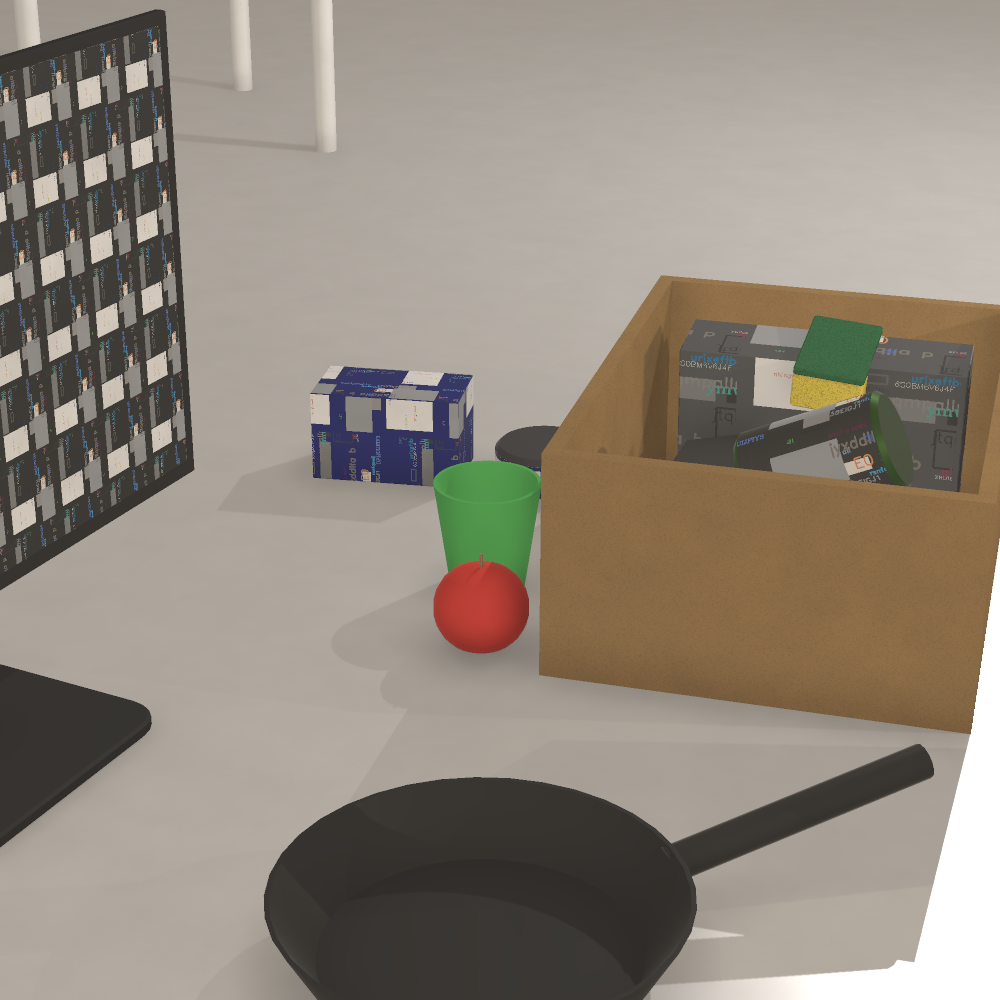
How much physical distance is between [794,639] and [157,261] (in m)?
0.509

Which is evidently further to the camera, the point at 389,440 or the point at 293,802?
the point at 389,440

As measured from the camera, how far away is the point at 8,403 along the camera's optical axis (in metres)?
1.335

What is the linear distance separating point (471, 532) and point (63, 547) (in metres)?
0.308

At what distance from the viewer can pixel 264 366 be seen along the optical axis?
6.715 feet

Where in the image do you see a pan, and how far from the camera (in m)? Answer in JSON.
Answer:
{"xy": [516, 886], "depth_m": 1.241}

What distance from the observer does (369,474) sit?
5.866 feet

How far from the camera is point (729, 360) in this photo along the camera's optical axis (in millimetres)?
1645

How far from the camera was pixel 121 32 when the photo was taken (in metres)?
1.369

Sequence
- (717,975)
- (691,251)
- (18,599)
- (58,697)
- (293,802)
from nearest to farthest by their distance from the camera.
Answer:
(717,975) < (293,802) < (58,697) < (18,599) < (691,251)

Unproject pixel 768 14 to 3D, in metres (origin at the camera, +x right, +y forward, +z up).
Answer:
(0.464, 3.624, 0.839)

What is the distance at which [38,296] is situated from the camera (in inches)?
52.85

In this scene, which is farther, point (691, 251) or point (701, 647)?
point (691, 251)

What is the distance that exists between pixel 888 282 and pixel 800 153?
1.778 feet

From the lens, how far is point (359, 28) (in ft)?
11.517

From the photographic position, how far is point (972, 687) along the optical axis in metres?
1.396

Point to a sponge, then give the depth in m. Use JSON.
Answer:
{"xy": [833, 362], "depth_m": 1.621}

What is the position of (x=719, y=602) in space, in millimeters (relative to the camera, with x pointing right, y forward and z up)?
(149, 1422, -69)

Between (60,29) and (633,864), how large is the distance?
2.612 meters
